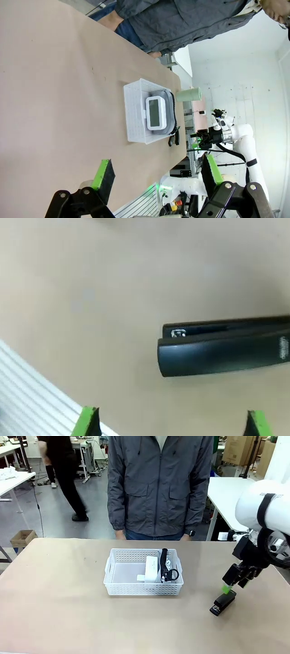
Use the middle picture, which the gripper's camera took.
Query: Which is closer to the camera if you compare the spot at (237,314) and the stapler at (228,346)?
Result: The stapler at (228,346).
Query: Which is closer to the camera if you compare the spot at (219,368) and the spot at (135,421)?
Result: The spot at (219,368).
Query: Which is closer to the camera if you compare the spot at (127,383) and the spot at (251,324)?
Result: The spot at (251,324).
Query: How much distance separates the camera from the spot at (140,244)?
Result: 241 mm.
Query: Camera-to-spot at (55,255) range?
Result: 276 mm.
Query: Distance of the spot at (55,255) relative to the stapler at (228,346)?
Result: 198 mm.
